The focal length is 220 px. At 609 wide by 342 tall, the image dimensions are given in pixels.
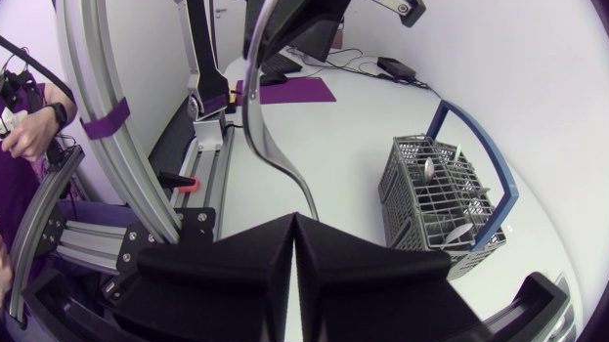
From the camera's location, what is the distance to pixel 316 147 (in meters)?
0.527

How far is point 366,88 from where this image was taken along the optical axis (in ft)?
2.763

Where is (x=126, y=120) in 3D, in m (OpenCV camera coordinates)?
(-0.138, -0.037, 0.129)

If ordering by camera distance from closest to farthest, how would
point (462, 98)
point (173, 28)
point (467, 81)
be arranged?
point (467, 81)
point (462, 98)
point (173, 28)

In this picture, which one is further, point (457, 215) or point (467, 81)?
point (467, 81)

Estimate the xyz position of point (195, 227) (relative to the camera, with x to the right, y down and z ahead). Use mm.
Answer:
(-152, 81, 281)

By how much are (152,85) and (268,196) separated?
74.08 inches

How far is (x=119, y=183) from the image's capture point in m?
0.144

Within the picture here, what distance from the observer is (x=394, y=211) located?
12.66 inches

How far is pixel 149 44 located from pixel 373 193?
2084 millimetres

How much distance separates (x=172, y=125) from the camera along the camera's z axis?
192.5cm

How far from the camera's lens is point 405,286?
41mm

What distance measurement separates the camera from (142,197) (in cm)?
16.1

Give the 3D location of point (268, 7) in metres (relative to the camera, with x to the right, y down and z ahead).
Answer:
(-0.010, -0.048, 0.052)

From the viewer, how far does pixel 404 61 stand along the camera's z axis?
3.652 feet

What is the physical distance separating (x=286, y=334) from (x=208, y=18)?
297.4cm

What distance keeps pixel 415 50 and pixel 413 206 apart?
1119 millimetres

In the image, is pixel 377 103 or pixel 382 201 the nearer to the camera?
pixel 382 201

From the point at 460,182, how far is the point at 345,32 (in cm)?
216.0

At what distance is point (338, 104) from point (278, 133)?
0.867 ft

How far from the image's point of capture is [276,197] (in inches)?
16.00

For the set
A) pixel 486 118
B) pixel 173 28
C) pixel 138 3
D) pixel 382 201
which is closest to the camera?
pixel 382 201

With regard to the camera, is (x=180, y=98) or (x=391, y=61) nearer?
(x=391, y=61)
